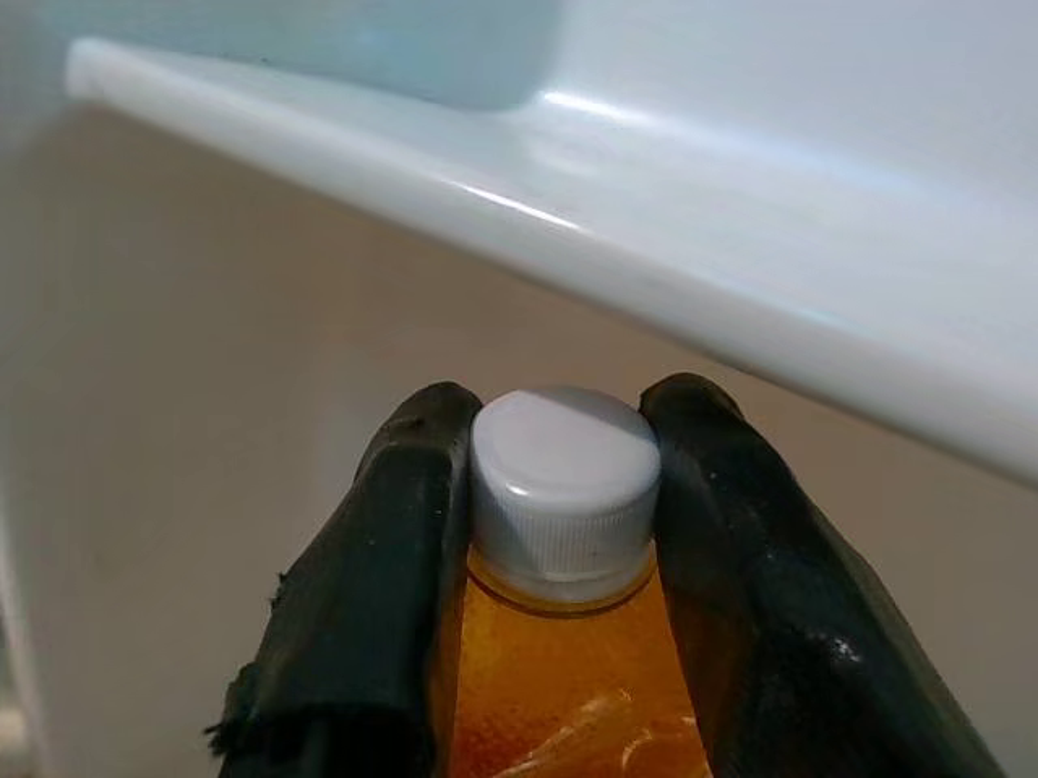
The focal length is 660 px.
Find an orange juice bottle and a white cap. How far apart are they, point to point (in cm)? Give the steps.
Orange juice bottle: at (560, 701), depth: about 9.0 cm
White cap: at (563, 457), depth: about 8.0 cm
Gap across the image: about 3.5 cm
Depth gap = 9.0 - 8.0 = 1.0 cm
Total distance = sqrt(gap across the image^2 + depth gap^2) = sqrt(3.5^2 + 1.0^2) = 3.6 cm
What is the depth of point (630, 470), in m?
0.08
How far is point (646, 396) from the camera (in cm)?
9.1
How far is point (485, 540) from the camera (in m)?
0.08
